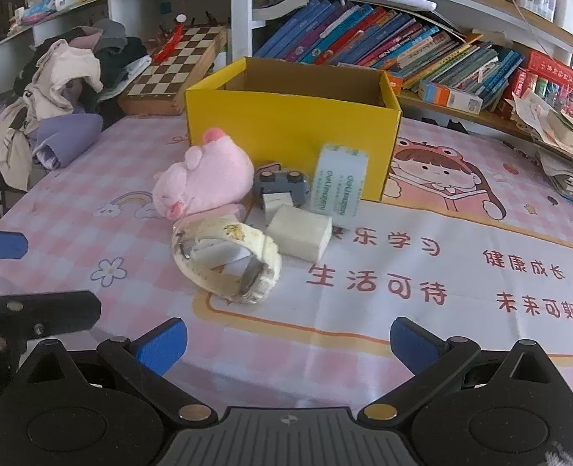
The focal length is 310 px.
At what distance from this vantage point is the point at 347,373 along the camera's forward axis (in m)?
0.214

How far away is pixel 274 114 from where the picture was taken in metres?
0.328

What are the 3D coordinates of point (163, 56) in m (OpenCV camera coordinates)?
(-0.272, -0.398, 0.591)

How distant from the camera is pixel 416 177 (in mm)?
426

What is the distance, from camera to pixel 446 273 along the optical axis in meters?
0.290

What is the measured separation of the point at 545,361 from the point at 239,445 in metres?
0.082

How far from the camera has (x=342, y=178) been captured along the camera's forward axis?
27.9cm

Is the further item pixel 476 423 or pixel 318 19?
pixel 318 19

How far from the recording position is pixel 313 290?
0.887 ft

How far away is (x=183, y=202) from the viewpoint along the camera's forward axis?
297 mm

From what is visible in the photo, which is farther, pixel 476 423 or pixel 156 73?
pixel 156 73

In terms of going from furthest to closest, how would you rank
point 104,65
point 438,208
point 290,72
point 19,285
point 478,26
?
1. point 478,26
2. point 104,65
3. point 290,72
4. point 438,208
5. point 19,285

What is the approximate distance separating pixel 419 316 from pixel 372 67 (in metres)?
0.605

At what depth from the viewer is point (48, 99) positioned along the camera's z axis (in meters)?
0.444

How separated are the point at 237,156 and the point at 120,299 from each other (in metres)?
0.176

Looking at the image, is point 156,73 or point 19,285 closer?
point 19,285

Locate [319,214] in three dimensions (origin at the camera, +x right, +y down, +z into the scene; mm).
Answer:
(31, -17, 298)

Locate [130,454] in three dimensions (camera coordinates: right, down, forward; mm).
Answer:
(-26, 37, 39)

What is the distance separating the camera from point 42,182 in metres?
0.397

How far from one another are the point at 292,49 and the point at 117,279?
2.101ft

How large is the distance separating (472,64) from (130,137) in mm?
744

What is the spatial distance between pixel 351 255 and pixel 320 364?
0.121 metres

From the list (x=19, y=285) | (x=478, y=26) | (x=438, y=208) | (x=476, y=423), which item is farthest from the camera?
(x=478, y=26)
